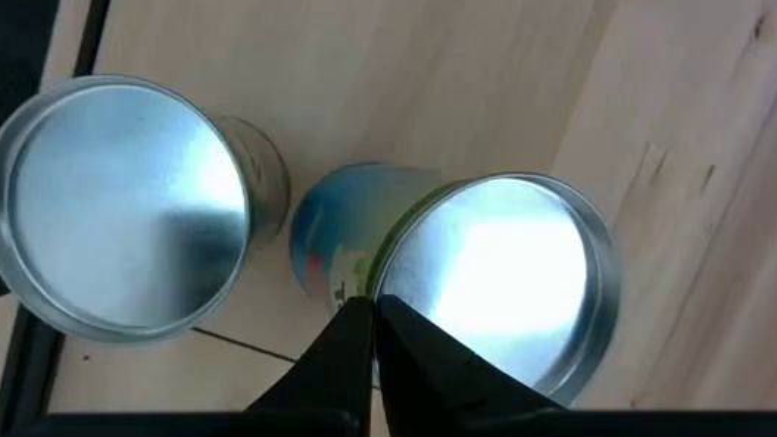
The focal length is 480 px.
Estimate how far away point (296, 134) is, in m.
0.255
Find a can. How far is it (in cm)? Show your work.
Position in the image: (136, 187)
Endpoints: (74, 333), (174, 92)
Size in the image = √((174 − 74)² + (333 − 92)²) = 261 px
True size ≈ 7.3 cm
Distance from the camera = focal length × true size / size in the image = 480 × 7.3 / 261 = 13.4 cm
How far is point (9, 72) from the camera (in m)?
0.506
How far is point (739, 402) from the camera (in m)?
0.268
